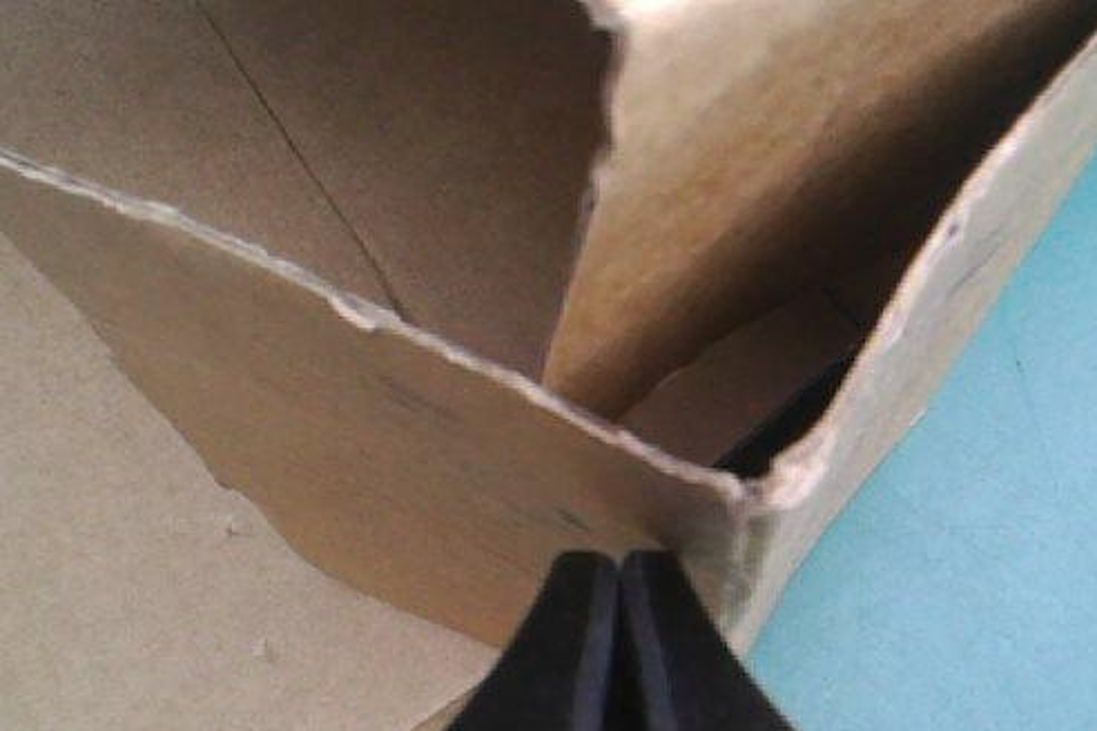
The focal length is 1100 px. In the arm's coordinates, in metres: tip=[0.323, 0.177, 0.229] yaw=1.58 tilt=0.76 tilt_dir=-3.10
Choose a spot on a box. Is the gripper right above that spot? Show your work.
Box: at (455, 190)
Spot straight below the gripper: (616, 717)
Offset right in the picture ≈ -0.045 m
Offset up in the picture ≈ 0.129 m
Picture right, in the arm's axes = (cos(yaw), sin(yaw)) = (cos(1.58), sin(1.58)) = (-0.009, 1.000)
Picture up, in the arm's axes = (-sin(yaw), cos(yaw)) = (-1.000, -0.009)
Move = offset right × picture right + offset up × picture up = -0.045 × (-0.009, 1.000) + 0.129 × (-1.000, -0.009) = (-0.129, -0.046) m
New position = tip + move = (0.323, 0.177) + (-0.129, -0.046) = (0.194, 0.131) m
Length of the move = √((-0.129)² + (-0.046)²) = 0.137 m
Lined up (within 0.02 m)? 0.137 ≥ 0.02, so no
